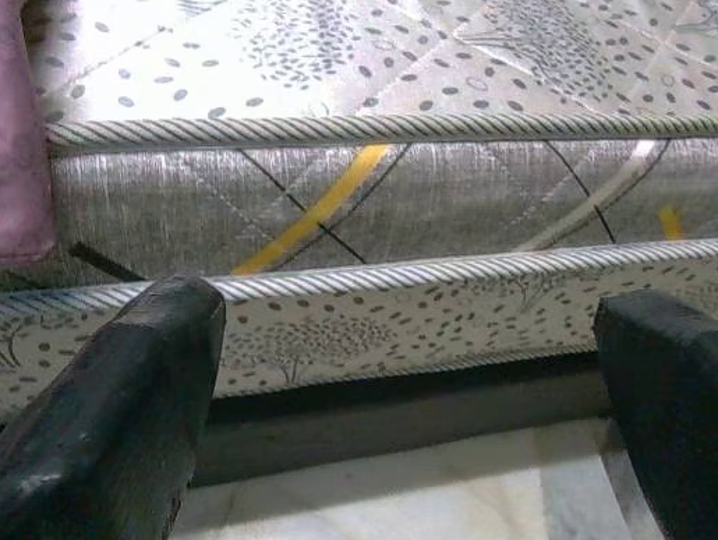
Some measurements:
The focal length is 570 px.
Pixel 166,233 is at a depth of 24 centimeters.
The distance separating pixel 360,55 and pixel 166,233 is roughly 13 centimeters.
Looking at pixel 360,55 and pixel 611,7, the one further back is pixel 611,7.
